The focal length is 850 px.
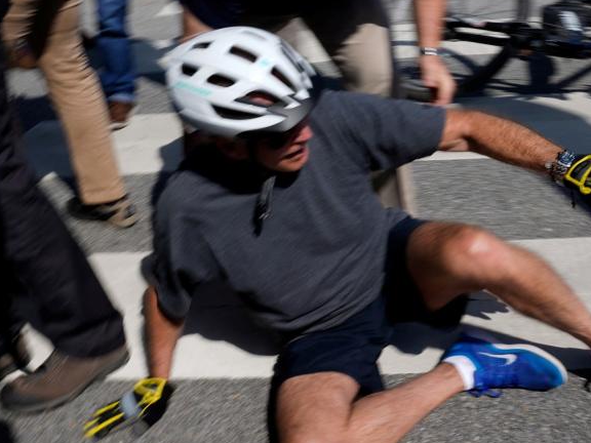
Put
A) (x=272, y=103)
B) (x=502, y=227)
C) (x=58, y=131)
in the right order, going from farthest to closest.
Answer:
(x=58, y=131)
(x=502, y=227)
(x=272, y=103)

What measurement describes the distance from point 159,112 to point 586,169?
10.8 ft

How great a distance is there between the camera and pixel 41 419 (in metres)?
2.85

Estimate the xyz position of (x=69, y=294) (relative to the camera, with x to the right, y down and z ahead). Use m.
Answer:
(-0.73, 0.24, 2.79)

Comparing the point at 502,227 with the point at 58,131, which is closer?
the point at 502,227

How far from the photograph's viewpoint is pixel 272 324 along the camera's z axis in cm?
273

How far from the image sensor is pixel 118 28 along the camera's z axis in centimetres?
478

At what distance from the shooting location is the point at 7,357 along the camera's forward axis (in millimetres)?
3063

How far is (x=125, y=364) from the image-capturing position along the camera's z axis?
3.07 meters

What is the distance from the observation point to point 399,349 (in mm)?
2947

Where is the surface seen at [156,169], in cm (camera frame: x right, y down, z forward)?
(-72, -27, 446)

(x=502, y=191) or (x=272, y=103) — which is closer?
(x=272, y=103)

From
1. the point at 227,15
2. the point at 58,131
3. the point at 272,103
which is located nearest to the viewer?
the point at 272,103

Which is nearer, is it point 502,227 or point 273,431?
point 273,431

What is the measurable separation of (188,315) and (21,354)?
0.61 metres

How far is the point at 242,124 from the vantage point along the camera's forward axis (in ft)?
7.92

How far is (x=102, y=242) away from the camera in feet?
12.7

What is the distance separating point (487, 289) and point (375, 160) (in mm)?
524

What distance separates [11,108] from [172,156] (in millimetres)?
1866

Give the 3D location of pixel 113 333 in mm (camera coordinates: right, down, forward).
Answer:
(-624, 385, 2968)

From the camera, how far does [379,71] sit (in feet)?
10.6

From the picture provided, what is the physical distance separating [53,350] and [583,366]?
1755 millimetres

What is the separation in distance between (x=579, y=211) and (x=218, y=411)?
1830mm
